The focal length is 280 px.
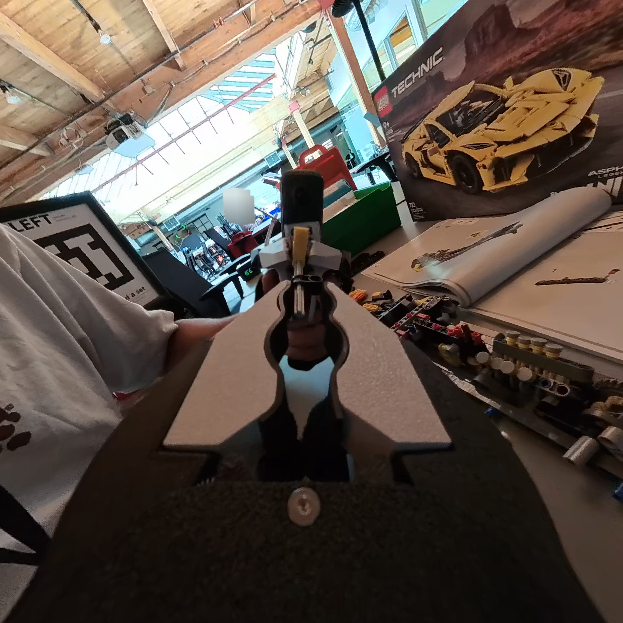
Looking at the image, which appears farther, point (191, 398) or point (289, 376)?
point (289, 376)

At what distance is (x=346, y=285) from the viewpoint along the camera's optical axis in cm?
25.2

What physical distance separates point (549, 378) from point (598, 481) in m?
0.050

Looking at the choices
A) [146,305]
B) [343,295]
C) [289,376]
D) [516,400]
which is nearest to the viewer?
[343,295]

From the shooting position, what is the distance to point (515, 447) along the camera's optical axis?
167 mm

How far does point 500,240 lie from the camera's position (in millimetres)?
309

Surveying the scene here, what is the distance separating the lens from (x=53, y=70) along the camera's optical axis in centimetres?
300.7

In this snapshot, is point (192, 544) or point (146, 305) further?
point (146, 305)

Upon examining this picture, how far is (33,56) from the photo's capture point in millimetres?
2743

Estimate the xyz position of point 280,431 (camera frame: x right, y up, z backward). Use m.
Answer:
(-0.029, -0.112, -0.258)

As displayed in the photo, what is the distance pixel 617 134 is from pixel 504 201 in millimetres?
138

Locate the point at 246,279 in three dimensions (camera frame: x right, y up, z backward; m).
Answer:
(-0.250, 0.122, -1.064)

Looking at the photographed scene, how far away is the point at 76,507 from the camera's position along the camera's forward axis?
5.2 cm

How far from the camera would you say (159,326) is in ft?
1.333

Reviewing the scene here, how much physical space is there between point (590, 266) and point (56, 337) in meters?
0.529

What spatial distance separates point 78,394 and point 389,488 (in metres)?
0.354

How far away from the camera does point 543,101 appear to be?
0.317 meters

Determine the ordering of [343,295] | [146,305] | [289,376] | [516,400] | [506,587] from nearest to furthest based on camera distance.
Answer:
1. [506,587]
2. [343,295]
3. [516,400]
4. [289,376]
5. [146,305]

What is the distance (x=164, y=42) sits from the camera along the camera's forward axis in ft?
12.800

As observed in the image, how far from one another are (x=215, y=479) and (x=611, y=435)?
0.583ft

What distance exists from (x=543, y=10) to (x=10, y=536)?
2.111ft

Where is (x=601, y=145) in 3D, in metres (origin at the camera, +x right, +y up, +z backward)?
(0.302, 0.173, -0.296)

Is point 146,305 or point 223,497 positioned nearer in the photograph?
point 223,497
